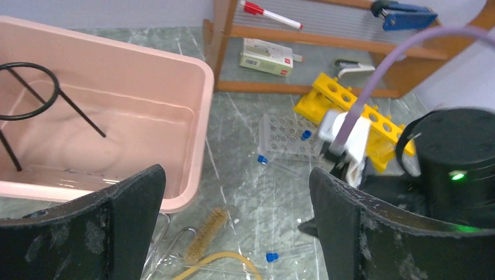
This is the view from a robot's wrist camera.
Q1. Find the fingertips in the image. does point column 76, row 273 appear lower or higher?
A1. Lower.

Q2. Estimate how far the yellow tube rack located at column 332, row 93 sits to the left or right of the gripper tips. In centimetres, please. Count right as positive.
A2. +16.4

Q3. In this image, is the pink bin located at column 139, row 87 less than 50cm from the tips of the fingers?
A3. Yes.

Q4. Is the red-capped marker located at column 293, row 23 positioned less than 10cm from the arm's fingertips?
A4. No.

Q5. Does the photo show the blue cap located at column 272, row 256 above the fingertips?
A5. No.

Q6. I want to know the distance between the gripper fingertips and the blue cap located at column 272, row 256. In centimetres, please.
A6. 29.9

